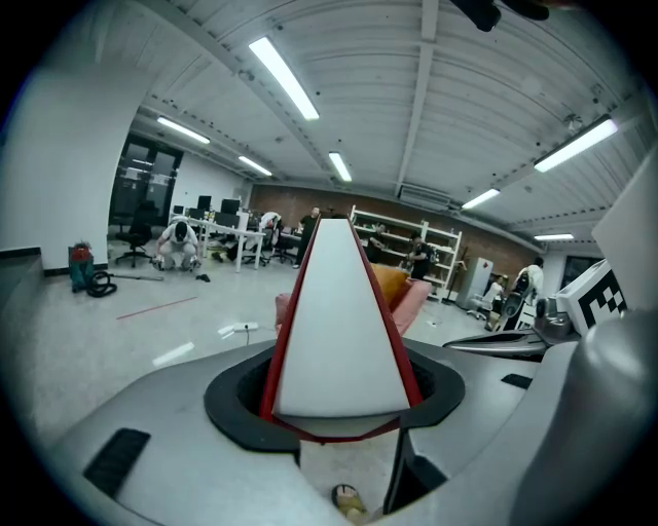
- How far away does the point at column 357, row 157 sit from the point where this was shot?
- 2.95 m.
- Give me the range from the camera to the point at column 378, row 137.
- 2.11 m.
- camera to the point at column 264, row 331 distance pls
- 1.28 m.
